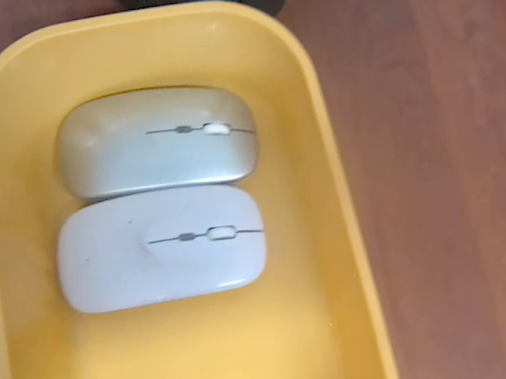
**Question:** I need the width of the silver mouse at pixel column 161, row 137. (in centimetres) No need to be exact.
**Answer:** 5 cm

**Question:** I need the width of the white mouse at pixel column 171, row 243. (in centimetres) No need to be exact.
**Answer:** 6 cm

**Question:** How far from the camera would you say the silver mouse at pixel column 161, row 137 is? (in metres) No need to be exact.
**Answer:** 0.29 m

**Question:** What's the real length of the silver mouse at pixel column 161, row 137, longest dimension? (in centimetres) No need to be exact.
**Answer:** 11 cm

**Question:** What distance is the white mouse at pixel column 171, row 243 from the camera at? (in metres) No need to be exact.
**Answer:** 0.28 m

